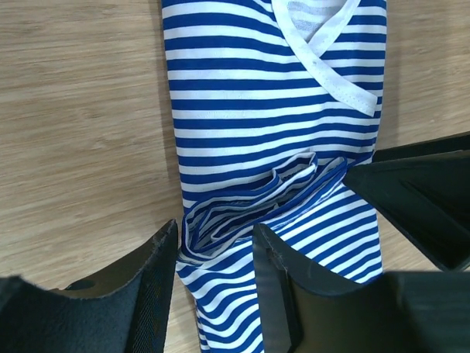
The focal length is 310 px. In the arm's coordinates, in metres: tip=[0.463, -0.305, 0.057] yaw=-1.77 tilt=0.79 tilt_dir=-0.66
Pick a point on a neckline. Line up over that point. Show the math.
Neckline: pixel (342, 89)
Going straight down, the gripper lands at: (208, 219)
Offset right in the picture ≈ 0.085 m
Offset up in the picture ≈ 0.069 m
Picture right, in the arm's axes = (cos(yaw), sin(yaw)) = (cos(-1.77), sin(-1.77)) = (-0.198, -0.980)
Picture up, in the arm's axes = (-sin(yaw), cos(yaw)) = (0.980, -0.198)
Move = offset right * picture right + offset up * picture up = 0.085 * (-0.198, -0.980) + 0.069 * (0.980, -0.198) = (0.051, -0.097) m
Goal = tip + move = (0.463, -0.305) + (0.051, -0.097) = (0.514, -0.402) m
Distance to move = sqrt(0.051^2 + (-0.097)^2) = 0.110 m
Lined up to begin with (within 0.02 m)? 0.110 >= 0.02, so no
